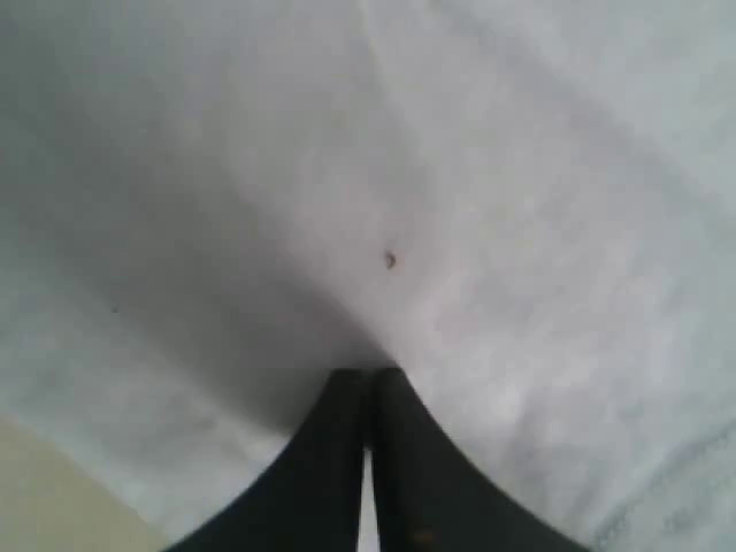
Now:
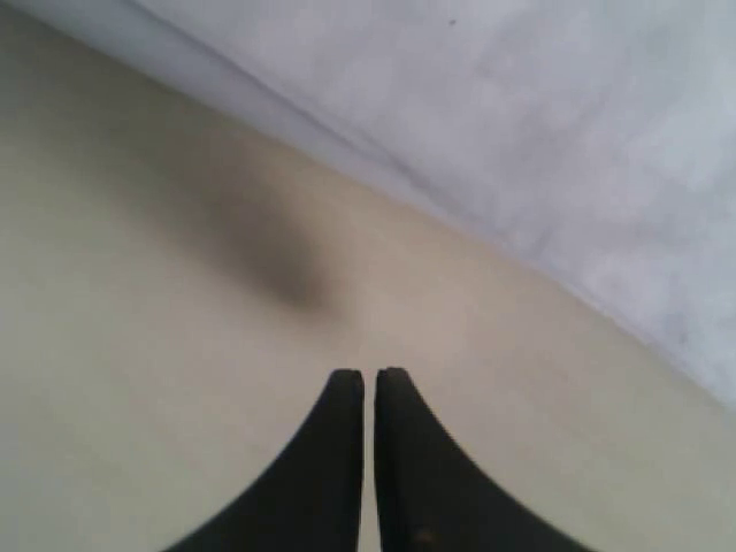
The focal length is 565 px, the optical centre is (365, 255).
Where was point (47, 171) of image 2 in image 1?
out of view
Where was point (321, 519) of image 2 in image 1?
on the gripper
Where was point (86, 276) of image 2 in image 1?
out of view
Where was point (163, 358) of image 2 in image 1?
out of view
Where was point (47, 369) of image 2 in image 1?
out of view
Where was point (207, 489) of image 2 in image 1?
out of view
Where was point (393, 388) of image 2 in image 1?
on the gripper
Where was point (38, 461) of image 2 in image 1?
out of view
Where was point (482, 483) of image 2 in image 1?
on the gripper
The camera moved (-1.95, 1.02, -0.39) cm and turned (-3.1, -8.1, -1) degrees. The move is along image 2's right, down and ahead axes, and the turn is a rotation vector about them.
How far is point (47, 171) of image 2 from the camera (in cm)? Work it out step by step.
In image 1: out of view, so can't triangulate
Depth by eye: about 16.3 cm
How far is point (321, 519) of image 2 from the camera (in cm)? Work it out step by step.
In image 1: it moves with the camera, so can't triangulate
Depth by eye: about 6.6 cm
